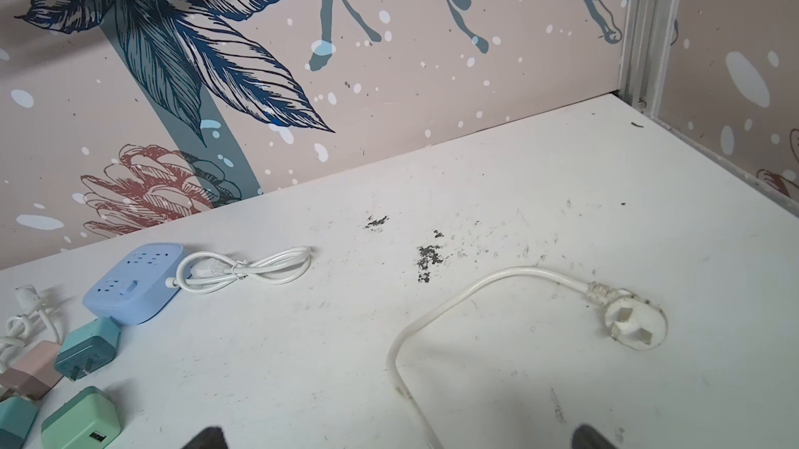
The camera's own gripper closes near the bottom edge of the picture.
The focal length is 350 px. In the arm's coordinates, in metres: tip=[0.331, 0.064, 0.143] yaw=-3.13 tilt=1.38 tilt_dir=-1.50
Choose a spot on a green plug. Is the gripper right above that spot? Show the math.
Green plug: pixel (82, 426)
Where the gripper would land: below the image
Gap right in the image: about -0.279 m
Gap up in the image: about 0.087 m
Image right, in the arm's axes = (cos(yaw), sin(yaw)) = (cos(-3.13), sin(-3.13)) = (-1.000, -0.012)
Image up, in the arm's axes = (-sin(yaw), cos(yaw)) = (0.012, -1.000)
Move = gap right * image right + gap up * image up = -0.279 * (-1.000, -0.012) + 0.087 * (0.012, -1.000) = (0.280, -0.084) m
New position = tip + move = (0.331, 0.064) + (0.280, -0.084) = (0.611, -0.020) m
Length of the move = sqrt(0.280^2 + (-0.084)^2) = 0.292 m
Lined up (within 0.02 m)? 0.292 >= 0.02, so no
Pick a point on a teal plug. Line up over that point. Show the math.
Teal plug: pixel (88, 349)
Where the gripper would land: below the image
Gap right in the image: about -0.335 m
Gap up in the image: about 0.163 m
Image right, in the arm's axes = (cos(yaw), sin(yaw)) = (cos(-3.13), sin(-3.13)) = (-1.000, -0.012)
Image up, in the arm's axes = (-sin(yaw), cos(yaw)) = (0.012, -1.000)
Move = gap right * image right + gap up * image up = -0.335 * (-1.000, -0.012) + 0.163 * (0.012, -1.000) = (0.337, -0.159) m
New position = tip + move = (0.331, 0.064) + (0.337, -0.159) = (0.668, -0.095) m
Length of the move = sqrt(0.337^2 + (-0.159)^2) = 0.373 m
Lined up before the move (within 0.02 m)? 0.373 >= 0.02, so no
